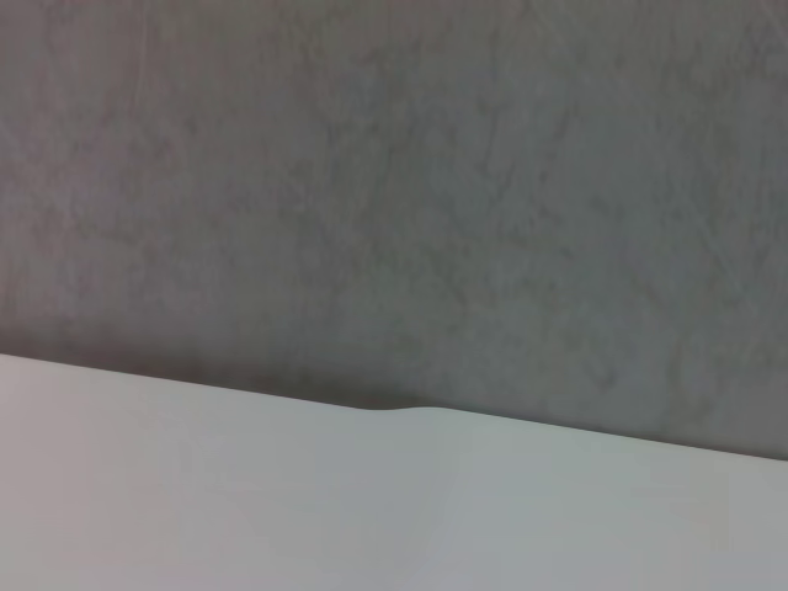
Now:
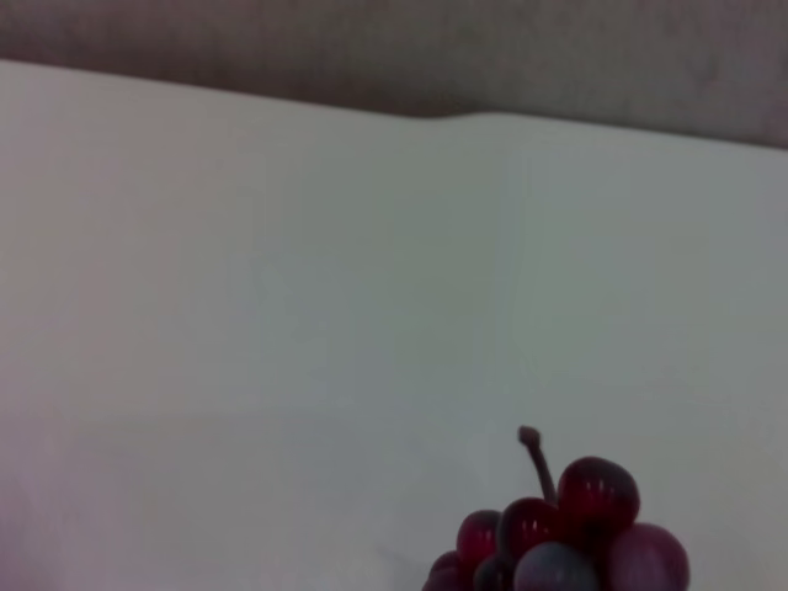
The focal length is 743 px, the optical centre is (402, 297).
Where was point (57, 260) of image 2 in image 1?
[24, 522]
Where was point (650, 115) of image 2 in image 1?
[566, 412]
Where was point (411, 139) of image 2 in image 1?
[359, 426]
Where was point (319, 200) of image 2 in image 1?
[273, 474]
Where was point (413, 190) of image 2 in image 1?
[359, 468]
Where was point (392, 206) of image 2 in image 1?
[339, 481]
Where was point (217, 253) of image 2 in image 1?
[174, 518]
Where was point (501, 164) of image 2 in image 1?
[438, 448]
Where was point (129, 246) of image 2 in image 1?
[93, 512]
